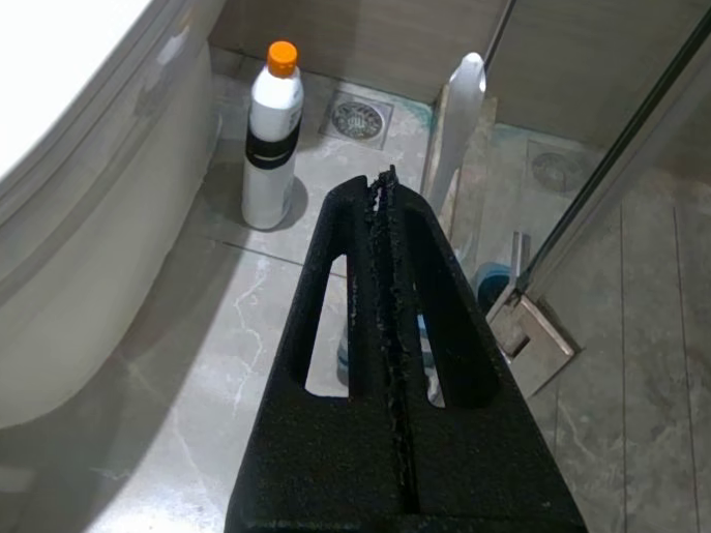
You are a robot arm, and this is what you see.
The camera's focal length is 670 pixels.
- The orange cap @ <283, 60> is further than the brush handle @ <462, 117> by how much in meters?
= 0.180
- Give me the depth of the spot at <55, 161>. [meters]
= 0.398
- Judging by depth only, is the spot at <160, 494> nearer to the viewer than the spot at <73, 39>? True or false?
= false
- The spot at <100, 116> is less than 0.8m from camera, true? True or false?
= true
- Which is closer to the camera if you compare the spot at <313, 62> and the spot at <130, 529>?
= spot at <130, 529>
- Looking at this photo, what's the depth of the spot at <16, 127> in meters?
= 0.377
